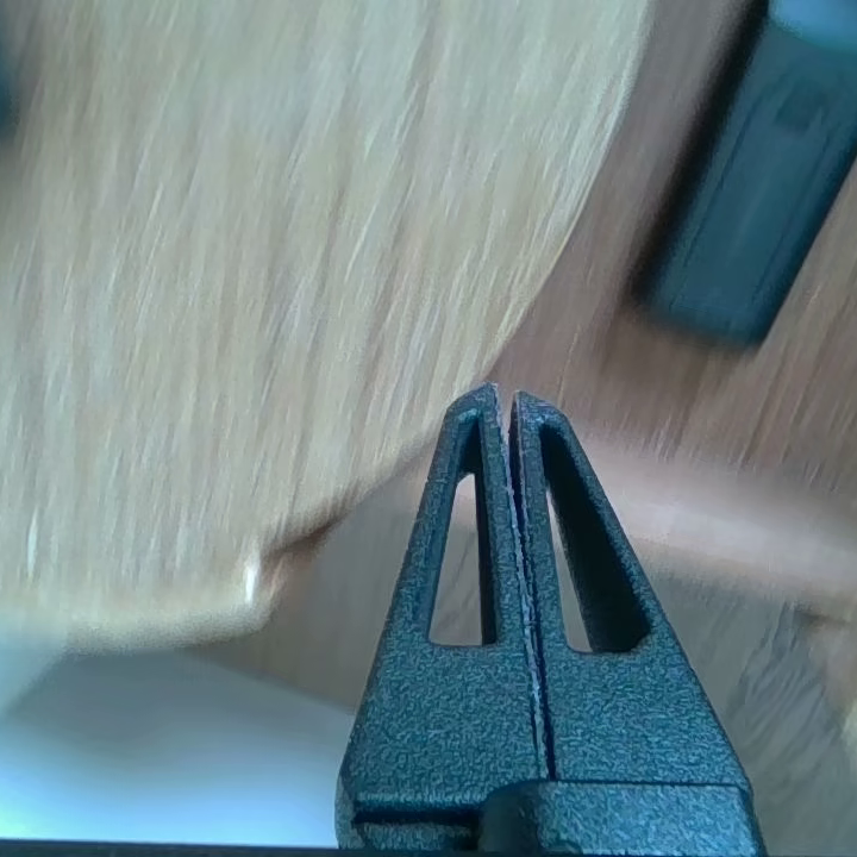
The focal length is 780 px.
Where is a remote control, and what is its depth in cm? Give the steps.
Location: (767, 201)
Endpoints: (712, 119), (841, 184)
Apparent span = sqrt((841 - 712)**2 + (184 - 119)**2) = 144 px
Physical span ~ 4.4 cm
Distance = focal length * physical span / apparent span = 780 * 4.4 / 144 = 23.8 cm
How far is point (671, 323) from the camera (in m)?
0.266
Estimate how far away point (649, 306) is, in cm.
26.7
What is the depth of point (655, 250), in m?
0.266
